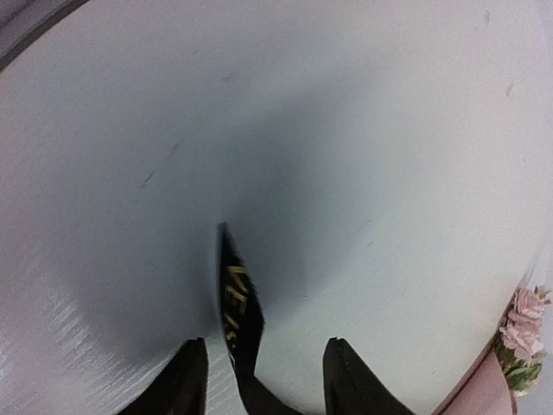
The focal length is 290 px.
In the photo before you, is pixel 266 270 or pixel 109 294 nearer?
pixel 109 294

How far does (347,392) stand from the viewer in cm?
6.9

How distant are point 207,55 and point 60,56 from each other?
0.150 ft

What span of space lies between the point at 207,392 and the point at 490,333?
369 mm

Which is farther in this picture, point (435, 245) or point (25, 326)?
point (435, 245)

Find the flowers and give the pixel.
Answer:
(522, 333)

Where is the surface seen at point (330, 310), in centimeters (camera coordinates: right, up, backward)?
(2.8, -5.0, -12.8)

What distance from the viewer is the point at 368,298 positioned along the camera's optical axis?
13.8 cm

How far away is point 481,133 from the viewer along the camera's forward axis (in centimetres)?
15.7

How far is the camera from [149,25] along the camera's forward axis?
0.073 metres

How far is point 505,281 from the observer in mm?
253

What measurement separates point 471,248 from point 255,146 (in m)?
0.185

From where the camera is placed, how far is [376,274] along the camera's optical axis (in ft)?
0.446

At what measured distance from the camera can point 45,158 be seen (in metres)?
0.069

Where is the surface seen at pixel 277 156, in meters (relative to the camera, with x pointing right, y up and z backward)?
(0.003, 0.016, -0.100)

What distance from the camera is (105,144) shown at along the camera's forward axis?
76 millimetres

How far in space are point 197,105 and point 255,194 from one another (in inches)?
1.37

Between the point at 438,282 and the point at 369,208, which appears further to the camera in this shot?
the point at 438,282
